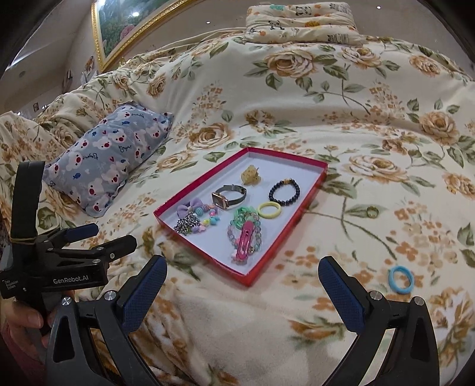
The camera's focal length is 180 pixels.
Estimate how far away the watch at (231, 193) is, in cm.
34.5
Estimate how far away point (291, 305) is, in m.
0.166
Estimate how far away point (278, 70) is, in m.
0.487
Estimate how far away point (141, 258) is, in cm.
29.5
